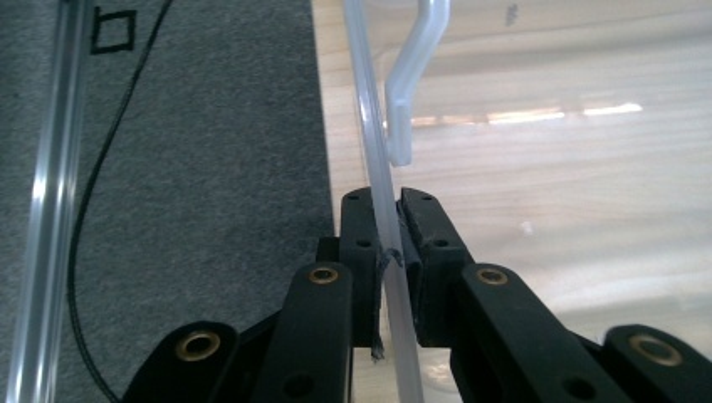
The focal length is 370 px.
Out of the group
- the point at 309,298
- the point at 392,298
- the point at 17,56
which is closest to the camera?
the point at 309,298

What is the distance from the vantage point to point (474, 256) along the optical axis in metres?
0.174

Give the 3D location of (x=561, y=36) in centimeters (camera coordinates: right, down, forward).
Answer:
(11.4, -9.2, 20.1)

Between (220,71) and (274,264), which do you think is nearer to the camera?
(274,264)

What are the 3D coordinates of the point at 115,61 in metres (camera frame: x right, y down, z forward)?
(-0.597, -0.348, 0.895)

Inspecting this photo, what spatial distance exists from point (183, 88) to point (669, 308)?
0.965 metres

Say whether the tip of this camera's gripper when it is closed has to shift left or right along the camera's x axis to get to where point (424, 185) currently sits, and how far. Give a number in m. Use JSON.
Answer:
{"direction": "right", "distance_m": 0.024}

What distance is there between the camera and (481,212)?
0.587 ft

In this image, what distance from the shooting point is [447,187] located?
0.597 ft

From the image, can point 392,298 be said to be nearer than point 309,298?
No

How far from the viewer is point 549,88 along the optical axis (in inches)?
7.62

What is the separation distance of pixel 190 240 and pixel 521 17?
77.7 centimetres

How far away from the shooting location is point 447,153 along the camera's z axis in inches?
7.31

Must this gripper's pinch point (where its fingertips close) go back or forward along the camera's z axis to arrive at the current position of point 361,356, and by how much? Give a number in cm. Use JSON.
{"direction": "forward", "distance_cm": 5.3}

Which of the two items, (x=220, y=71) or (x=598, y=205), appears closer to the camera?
(x=598, y=205)

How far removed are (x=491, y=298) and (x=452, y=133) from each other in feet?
0.441

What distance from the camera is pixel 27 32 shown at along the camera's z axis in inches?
38.34

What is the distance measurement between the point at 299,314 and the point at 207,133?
34.69 inches

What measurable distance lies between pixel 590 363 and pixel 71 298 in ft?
3.248

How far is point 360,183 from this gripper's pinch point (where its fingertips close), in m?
0.072

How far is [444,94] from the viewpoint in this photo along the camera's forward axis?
193 millimetres

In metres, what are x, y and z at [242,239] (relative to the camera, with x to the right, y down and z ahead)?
(-0.250, 0.083, 0.803)

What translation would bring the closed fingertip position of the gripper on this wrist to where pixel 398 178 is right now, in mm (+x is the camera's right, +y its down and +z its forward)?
(12, -19, 69)

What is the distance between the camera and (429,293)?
0.267ft

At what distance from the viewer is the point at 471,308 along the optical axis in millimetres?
68

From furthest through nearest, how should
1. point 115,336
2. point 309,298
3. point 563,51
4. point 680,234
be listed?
point 115,336, point 563,51, point 680,234, point 309,298

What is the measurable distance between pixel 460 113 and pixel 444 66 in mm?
29
